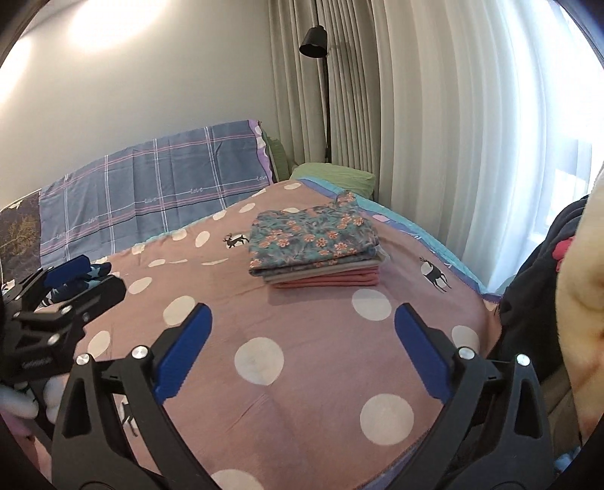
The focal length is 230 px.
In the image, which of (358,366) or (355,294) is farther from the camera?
(355,294)

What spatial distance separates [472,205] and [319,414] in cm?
79.8

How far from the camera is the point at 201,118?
1.197 metres

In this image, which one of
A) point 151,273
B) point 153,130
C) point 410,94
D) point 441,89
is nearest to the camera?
point 151,273

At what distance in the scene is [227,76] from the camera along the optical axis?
3.950ft

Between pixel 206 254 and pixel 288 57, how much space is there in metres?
1.347

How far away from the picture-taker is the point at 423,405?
7.78 inches

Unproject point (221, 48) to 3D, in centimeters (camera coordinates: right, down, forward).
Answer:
(-55.1, -129.7, 109.9)

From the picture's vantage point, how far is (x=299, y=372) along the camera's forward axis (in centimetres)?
25.3

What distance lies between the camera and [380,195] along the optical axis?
1018mm

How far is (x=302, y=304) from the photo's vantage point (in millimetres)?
353

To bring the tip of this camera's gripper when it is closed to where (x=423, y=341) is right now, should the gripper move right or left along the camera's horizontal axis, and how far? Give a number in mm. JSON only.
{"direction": "right", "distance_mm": 48}

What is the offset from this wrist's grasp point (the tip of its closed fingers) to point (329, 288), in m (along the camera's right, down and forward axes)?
(0.044, 0.047, 0.252)

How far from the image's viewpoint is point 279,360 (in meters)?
0.268

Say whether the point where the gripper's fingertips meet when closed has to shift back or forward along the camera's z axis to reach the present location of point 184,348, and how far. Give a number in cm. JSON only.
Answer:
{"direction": "back", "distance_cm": 5.1}

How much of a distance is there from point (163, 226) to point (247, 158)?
0.597 metres

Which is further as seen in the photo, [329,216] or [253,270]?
[329,216]

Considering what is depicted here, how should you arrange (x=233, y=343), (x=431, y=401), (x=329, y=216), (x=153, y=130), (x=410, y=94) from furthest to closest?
1. (x=153, y=130)
2. (x=410, y=94)
3. (x=329, y=216)
4. (x=233, y=343)
5. (x=431, y=401)

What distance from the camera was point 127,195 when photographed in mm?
910

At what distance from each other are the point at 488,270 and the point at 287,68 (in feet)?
5.139

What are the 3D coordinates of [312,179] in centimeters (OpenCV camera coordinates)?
(3.9, -24.3, 93.6)

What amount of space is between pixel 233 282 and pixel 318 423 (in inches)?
11.27

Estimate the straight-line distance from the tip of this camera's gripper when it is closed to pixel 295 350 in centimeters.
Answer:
18.9

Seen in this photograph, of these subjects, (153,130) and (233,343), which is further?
(153,130)

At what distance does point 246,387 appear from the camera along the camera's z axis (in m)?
0.235

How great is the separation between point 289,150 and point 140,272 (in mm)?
1295

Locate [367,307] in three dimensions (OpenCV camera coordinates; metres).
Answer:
(0.103, 0.108, 0.347)
